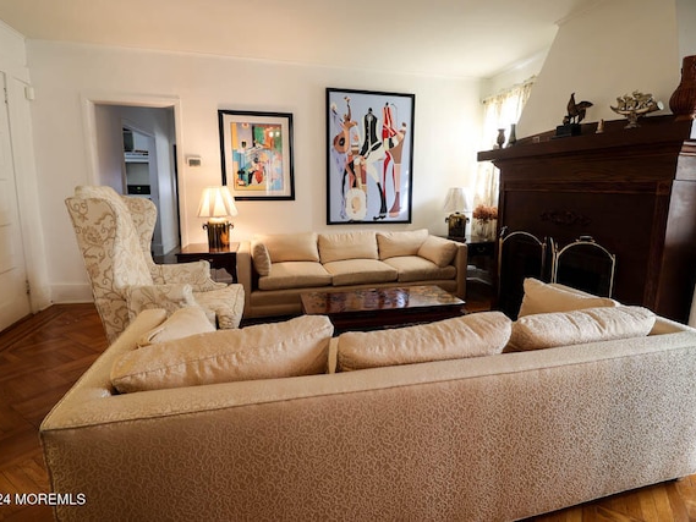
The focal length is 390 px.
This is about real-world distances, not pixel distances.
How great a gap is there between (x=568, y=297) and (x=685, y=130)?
1.16 metres

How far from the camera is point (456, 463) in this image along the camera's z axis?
45.2 inches

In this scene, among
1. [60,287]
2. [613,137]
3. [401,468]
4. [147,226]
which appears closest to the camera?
[401,468]

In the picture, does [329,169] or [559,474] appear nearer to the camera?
[559,474]

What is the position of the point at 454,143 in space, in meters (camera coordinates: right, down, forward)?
(1.28, -1.41, 4.67)

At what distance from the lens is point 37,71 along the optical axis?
12.0ft

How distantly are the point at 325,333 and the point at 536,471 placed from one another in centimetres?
82

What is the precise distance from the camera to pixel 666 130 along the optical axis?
204 cm

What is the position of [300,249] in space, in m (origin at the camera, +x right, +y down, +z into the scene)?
(-0.48, -0.11, 3.93)

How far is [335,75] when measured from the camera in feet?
13.8

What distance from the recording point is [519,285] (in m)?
3.62

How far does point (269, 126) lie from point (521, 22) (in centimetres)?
249

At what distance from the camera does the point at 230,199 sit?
3.86 m

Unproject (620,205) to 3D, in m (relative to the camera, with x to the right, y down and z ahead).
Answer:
(1.74, -0.35, 2.45)

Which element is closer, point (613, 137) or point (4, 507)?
point (4, 507)

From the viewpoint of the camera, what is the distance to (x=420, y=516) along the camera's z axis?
1.16m

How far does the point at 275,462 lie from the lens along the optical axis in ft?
3.32

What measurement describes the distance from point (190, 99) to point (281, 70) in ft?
3.19

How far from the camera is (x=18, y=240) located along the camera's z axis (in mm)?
3547

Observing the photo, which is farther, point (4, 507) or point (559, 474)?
point (4, 507)

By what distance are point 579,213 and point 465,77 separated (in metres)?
2.53

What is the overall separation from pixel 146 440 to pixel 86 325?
3.07 meters

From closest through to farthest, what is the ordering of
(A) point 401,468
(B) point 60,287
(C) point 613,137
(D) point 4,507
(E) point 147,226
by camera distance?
1. (A) point 401,468
2. (D) point 4,507
3. (C) point 613,137
4. (E) point 147,226
5. (B) point 60,287
